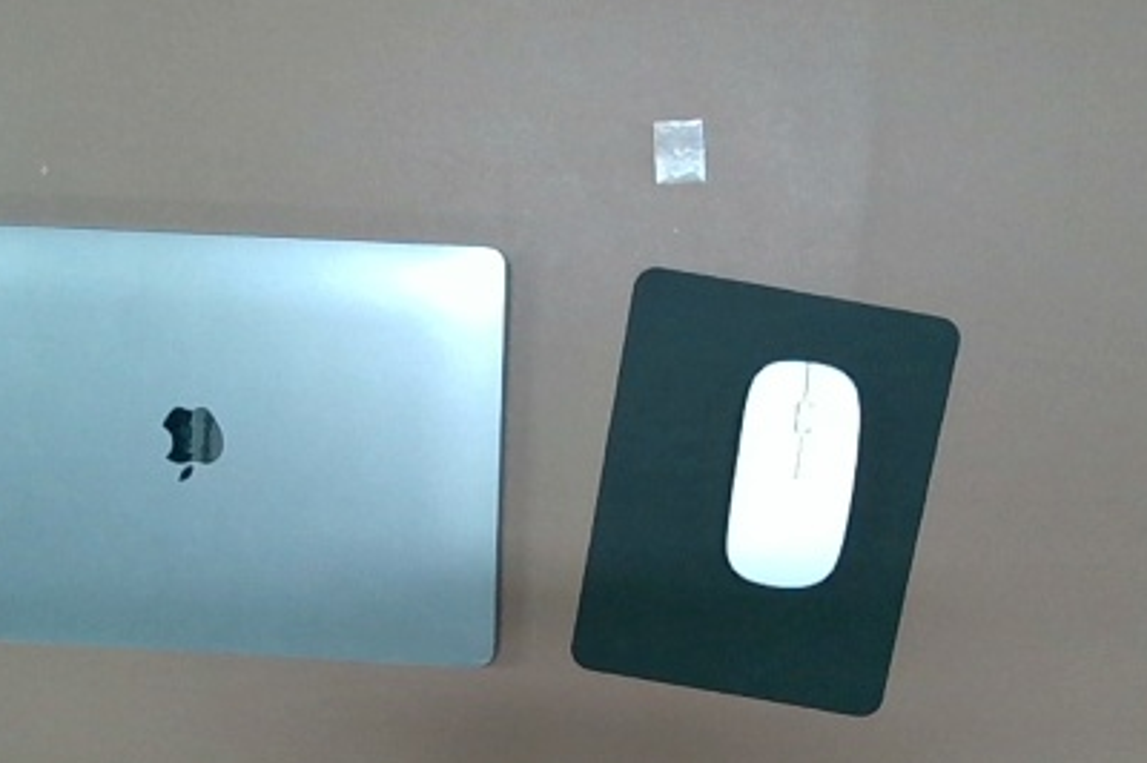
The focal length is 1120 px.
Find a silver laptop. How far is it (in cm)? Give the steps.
Location: (187, 443)
Opposite edges: (187, 647), (205, 235)
Size in pixels = sqrt((205 - 187)**2 + (647 - 235)**2) = 412 px
Actual size ~ 20.9 cm
Distance = focal length * actual size / size in pixels = 1120 * 20.9 / 412 = 56.8 cm
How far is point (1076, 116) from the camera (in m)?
0.54
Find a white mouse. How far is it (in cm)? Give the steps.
Location: (798, 434)
Opposite edges: (778, 585), (809, 363)
Size in pixels = sqrt((809 - 778)**2 + (585 - 363)**2) = 224 px
Actual size ~ 11.3 cm
Distance = focal length * actual size / size in pixels = 1120 * 11.3 / 224 = 56.5 cm
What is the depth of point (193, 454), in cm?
55.6
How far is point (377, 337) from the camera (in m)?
0.55
